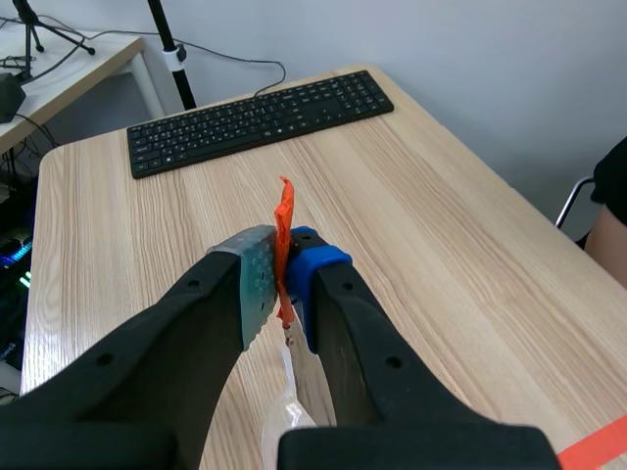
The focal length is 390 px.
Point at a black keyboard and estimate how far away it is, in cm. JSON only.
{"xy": [192, 137], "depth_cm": 59.4}
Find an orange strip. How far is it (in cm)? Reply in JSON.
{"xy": [605, 445], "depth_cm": 31.5}
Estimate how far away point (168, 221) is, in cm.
50.5
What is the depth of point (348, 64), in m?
0.752
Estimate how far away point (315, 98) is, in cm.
64.5
